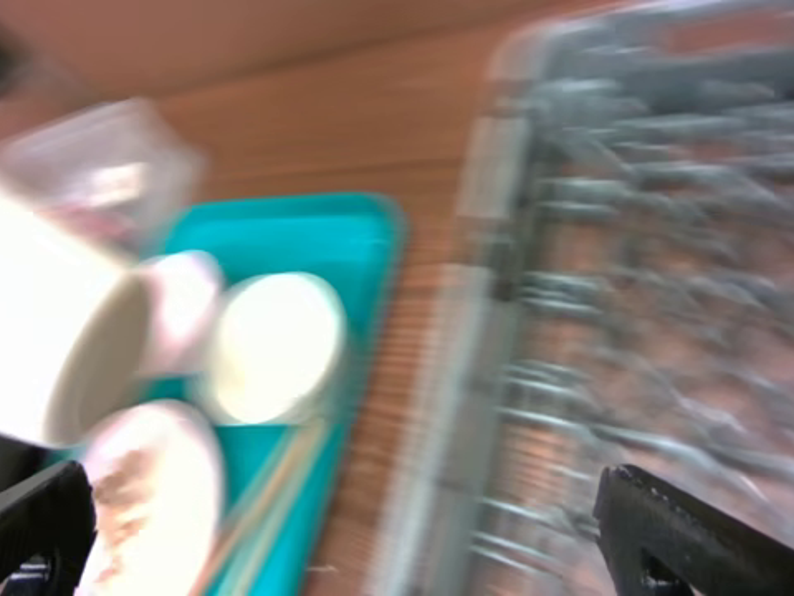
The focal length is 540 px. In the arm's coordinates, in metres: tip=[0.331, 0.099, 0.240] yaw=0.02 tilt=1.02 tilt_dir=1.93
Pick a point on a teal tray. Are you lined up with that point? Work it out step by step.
Teal tray: pixel (323, 234)
Going straight down, the gripper lands at: (565, 560)
Gap right in the image ~ -0.163 m
Gap up in the image ~ 0.271 m
Image right, in the arm's axes = (cos(yaw), sin(yaw)) = (cos(0.02), sin(0.02)) = (1.000, 0.020)
Image up, in the arm's axes = (-sin(yaw), cos(yaw)) = (-0.020, 1.000)
Move = gap right * image right + gap up * image up = -0.163 * (1.000, 0.020) + 0.271 * (-0.020, 1.000) = (-0.168, 0.268) m
New position = tip + move = (0.331, 0.099) + (-0.168, 0.268) = (0.163, 0.367) m
Length of the move = sqrt((-0.168)**2 + 0.268**2) = 0.316 m
Lined up (within 0.02 m)? 0.316 >= 0.02, so no
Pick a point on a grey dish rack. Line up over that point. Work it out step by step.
Grey dish rack: pixel (657, 338)
Going straight down, the gripper lands at: (565, 560)
Gap right in the image ~ 0.070 m
Gap up in the image ~ 0.112 m
Image right, in the arm's axes = (cos(yaw), sin(yaw)) = (cos(0.02), sin(0.02)) = (1.000, 0.020)
Image up, in the arm's axes = (-sin(yaw), cos(yaw)) = (-0.020, 1.000)
Move = gap right * image right + gap up * image up = 0.070 * (1.000, 0.020) + 0.112 * (-0.020, 1.000) = (0.068, 0.113) m
New position = tip + move = (0.331, 0.099) + (0.068, 0.113) = (0.399, 0.212) m
Length of the move = sqrt(0.068**2 + 0.113**2) = 0.132 m
Lined up to begin with (within 0.02 m)? 0.132 >= 0.02, so no
